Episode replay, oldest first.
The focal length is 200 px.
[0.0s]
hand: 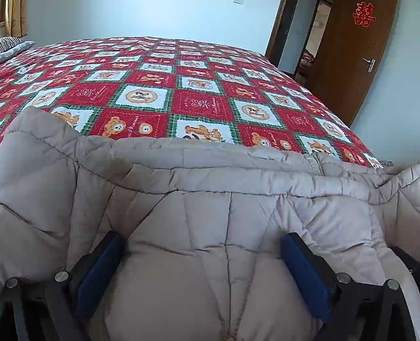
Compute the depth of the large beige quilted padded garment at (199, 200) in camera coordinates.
12.2cm.
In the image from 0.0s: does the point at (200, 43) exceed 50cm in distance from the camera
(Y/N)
Y.
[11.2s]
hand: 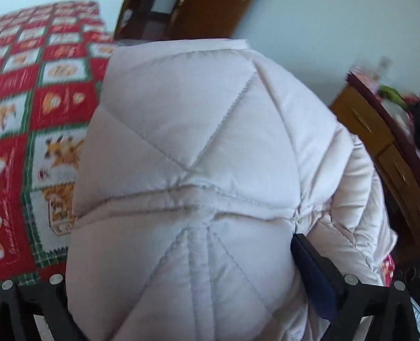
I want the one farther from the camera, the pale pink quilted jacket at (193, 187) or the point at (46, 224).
The point at (46, 224).
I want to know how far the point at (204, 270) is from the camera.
6.6cm.
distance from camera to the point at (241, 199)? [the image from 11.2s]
8.7cm.
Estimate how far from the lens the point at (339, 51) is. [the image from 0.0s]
165.0cm.
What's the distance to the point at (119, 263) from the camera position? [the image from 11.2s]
6.1cm.
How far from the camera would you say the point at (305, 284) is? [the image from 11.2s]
8.4cm.
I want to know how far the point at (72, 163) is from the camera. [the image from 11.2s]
14.8cm.
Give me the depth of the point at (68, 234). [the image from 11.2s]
11.4cm.
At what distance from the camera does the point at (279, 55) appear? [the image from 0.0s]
316.8cm.
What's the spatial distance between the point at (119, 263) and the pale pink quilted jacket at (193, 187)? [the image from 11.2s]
4.1cm.
